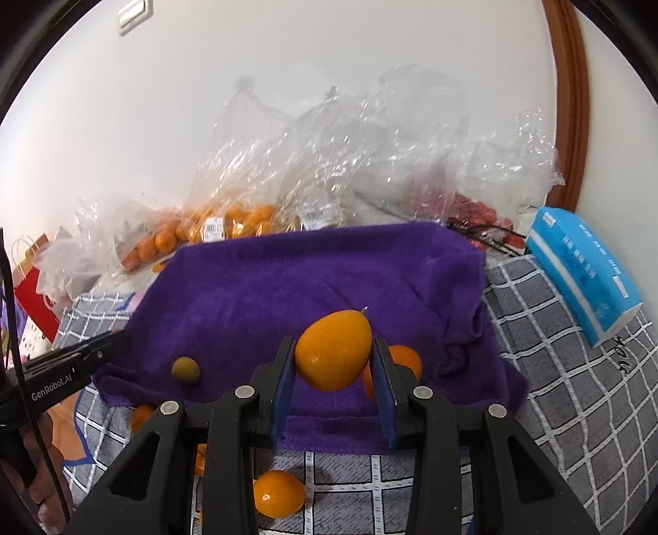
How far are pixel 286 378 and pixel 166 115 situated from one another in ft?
1.579

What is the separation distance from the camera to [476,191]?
308 millimetres

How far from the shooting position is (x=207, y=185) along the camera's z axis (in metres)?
0.328

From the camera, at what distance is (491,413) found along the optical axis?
0.061 meters

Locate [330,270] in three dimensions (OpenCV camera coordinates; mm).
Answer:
(-3, -10, 266)

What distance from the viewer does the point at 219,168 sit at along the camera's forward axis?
0.315 meters

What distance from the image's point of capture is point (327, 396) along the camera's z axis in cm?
16.6

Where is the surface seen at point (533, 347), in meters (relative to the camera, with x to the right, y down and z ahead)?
(0.171, 0.058, 0.162)

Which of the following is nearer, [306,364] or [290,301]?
[306,364]

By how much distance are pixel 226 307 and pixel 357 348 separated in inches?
7.39

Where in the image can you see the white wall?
[288, 50]

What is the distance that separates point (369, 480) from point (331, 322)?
0.358 feet

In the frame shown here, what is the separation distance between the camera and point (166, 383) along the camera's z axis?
17.7 centimetres

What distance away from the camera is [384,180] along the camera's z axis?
10.01 inches

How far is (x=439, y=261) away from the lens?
209 millimetres

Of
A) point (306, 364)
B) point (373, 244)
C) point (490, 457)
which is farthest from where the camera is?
point (373, 244)

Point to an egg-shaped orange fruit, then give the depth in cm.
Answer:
(333,350), 9.6 cm

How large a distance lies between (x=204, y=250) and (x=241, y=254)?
0.053 metres

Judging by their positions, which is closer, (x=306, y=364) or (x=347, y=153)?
(x=306, y=364)
